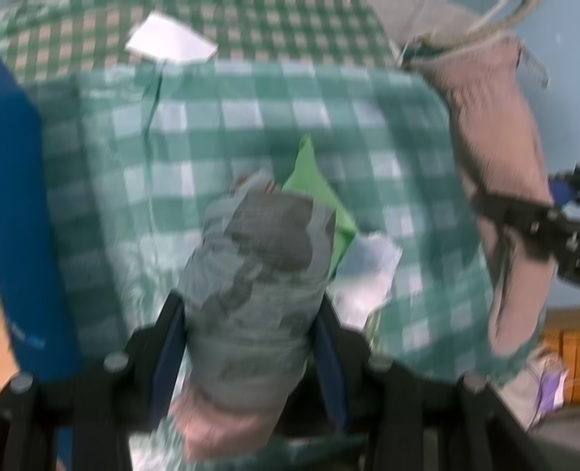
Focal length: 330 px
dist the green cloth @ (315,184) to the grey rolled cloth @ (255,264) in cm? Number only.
18.8

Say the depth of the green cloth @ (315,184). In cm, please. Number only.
27.4

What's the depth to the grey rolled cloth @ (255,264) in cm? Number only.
9.6

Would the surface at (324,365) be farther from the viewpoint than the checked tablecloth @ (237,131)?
no

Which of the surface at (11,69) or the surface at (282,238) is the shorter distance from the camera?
surface at (282,238)

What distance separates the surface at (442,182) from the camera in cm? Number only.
35.1

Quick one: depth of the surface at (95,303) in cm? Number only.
22.0

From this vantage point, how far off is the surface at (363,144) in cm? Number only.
32.1

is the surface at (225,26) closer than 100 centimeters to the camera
yes

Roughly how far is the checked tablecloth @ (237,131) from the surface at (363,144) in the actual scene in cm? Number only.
12.9

